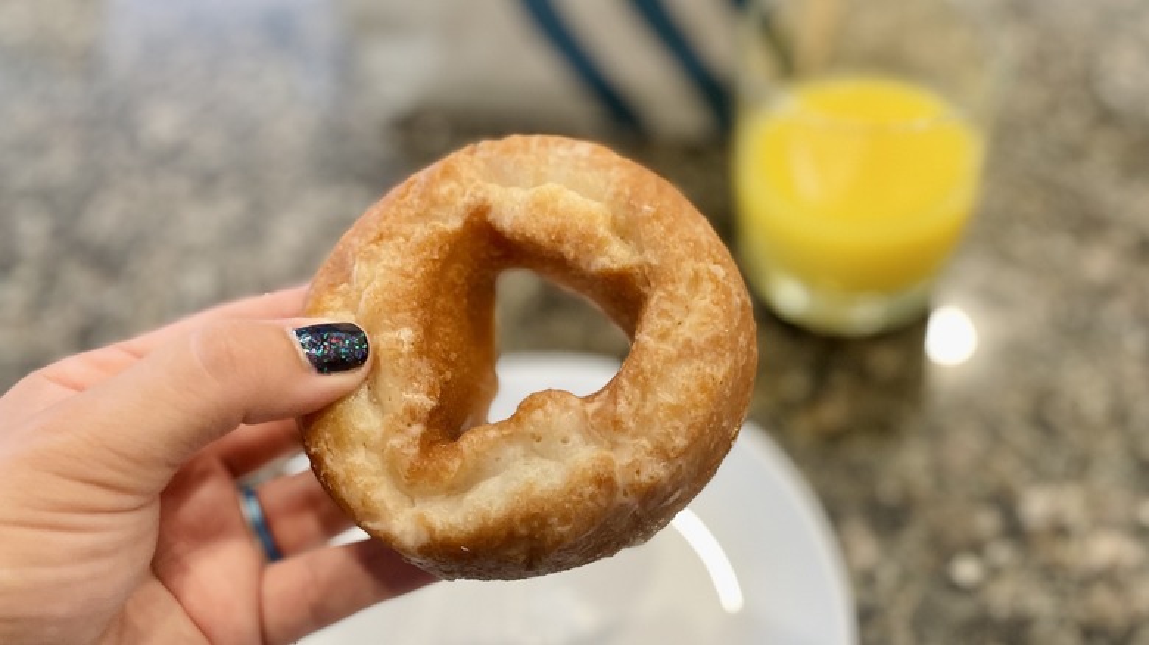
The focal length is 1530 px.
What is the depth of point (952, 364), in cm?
45.3
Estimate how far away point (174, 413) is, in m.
0.277
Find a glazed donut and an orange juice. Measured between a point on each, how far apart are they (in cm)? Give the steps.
Glazed donut: pixel (452, 357), depth: about 29.8 cm
Orange juice: pixel (853, 190), depth: about 42.9 cm
Difference in the image plane: about 11.1 cm
Depth difference = 42.9 - 29.8 = 13.1 cm
Distance = sqrt(difference in the image plane^2 + depth difference^2) = sqrt(11.1^2 + 13.1^2) = 17.2 cm
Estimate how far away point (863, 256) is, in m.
0.430
